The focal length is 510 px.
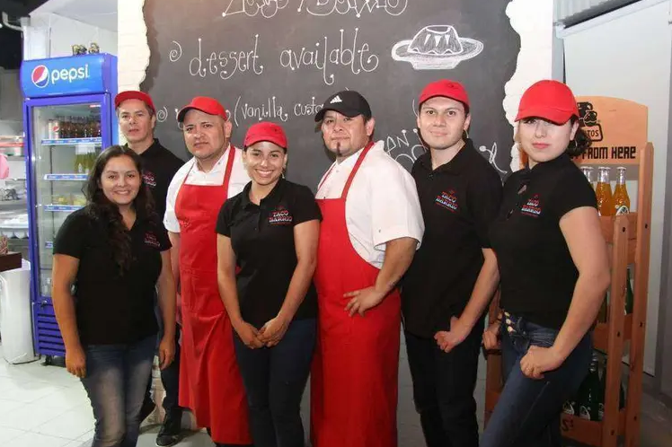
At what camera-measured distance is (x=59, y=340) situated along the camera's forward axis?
4.18 metres

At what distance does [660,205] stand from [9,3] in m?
7.81

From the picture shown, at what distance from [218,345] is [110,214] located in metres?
0.83

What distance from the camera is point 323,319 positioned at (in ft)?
7.18

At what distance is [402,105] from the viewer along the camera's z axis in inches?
104

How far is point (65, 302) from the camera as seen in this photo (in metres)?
1.91

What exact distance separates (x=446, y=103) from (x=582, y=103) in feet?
2.56

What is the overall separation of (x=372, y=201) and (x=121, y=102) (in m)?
1.67

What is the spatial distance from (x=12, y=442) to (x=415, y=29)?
10.7 ft

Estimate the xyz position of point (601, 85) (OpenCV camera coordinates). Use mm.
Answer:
(1885, -979, 3599)

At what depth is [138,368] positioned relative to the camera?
6.88 feet

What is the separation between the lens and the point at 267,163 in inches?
85.1

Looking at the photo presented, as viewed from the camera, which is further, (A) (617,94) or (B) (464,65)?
(A) (617,94)

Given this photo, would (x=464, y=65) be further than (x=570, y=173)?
Yes

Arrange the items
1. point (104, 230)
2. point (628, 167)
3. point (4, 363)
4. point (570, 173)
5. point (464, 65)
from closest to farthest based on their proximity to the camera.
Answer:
point (570, 173), point (104, 230), point (464, 65), point (628, 167), point (4, 363)

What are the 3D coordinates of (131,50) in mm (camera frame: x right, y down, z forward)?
(-1255, -1062, 3126)

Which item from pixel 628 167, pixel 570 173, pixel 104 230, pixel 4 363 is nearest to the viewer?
pixel 570 173

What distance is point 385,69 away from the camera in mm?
2648

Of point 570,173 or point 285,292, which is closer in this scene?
point 570,173

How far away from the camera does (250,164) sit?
86.1 inches

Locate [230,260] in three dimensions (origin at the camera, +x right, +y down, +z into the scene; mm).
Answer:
(-454, 160, 2197)

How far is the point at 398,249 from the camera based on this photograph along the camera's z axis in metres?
1.97

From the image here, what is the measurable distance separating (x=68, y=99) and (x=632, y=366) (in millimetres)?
4063
